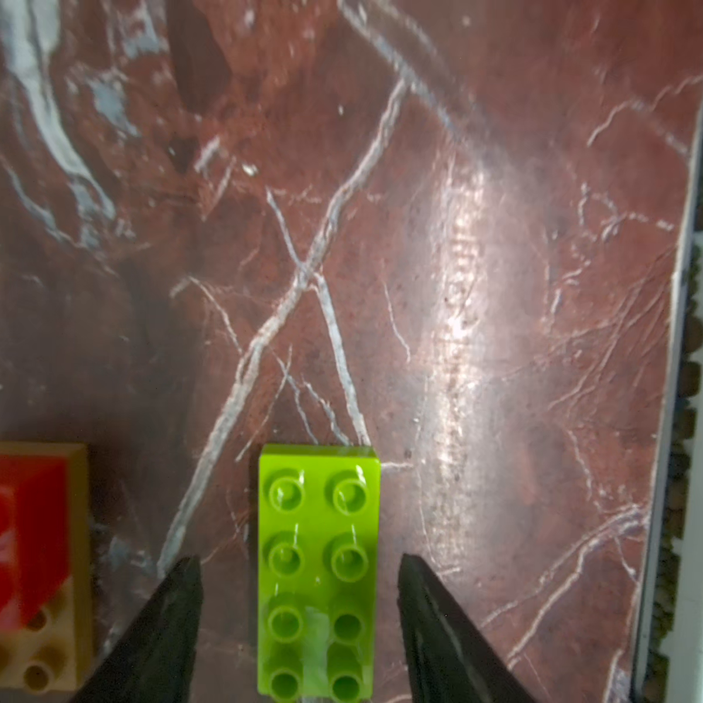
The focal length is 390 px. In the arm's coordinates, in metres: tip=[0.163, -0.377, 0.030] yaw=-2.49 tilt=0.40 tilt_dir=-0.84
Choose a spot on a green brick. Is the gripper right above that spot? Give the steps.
Green brick: at (317, 518)
Spot straight below the gripper: (298, 555)
Offset right in the picture: about 0.005 m
Offset up in the picture: about 0.009 m
Picture right, in the arm's axes = (cos(yaw), sin(yaw)) = (cos(-2.49), sin(-2.49)) = (-0.795, -0.606)
Picture up, in the arm's axes = (-sin(yaw), cos(yaw)) = (0.606, -0.795)
Move = offset right * picture right + offset up * picture up = 0.005 * (-0.795, -0.606) + 0.009 * (0.606, -0.795) = (0.001, -0.010) m
Goal = tip + move = (0.163, -0.377) + (0.001, -0.010) = (0.164, -0.387) m
Distance to move = sqrt(0.001^2 + (-0.010)^2) = 0.010 m
Lined up (within 0.02 m)? 0.010 < 0.02, so yes
